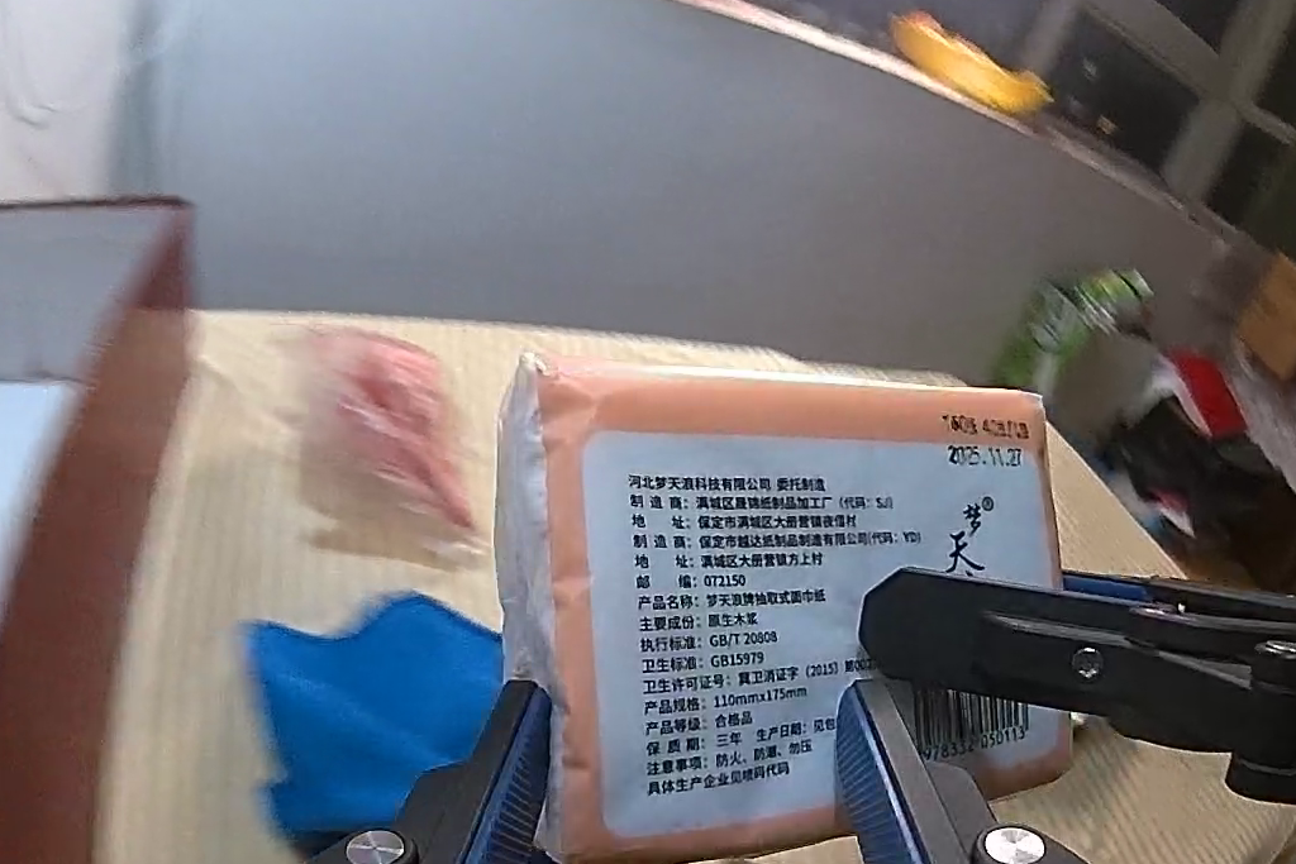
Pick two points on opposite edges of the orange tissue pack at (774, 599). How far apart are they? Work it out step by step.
Actual size: about 7.6 cm
Endpoints: (761, 851), (787, 372)
Size in pixels = sqrt((787 - 761)^2 + (851 - 372)^2) = 480 px
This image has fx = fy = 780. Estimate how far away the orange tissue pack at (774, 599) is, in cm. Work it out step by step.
Depth = focal length * actual size / size in pixels = 780 * 7.6 / 480 = 12.3 cm
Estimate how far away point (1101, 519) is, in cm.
51.2
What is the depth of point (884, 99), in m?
0.737
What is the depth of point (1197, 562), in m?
1.027
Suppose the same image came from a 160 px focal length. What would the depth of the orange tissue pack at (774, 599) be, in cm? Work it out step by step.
Depth = focal length * actual size / size in pixels = 160 * 7.6 / 480 = 2.5 cm
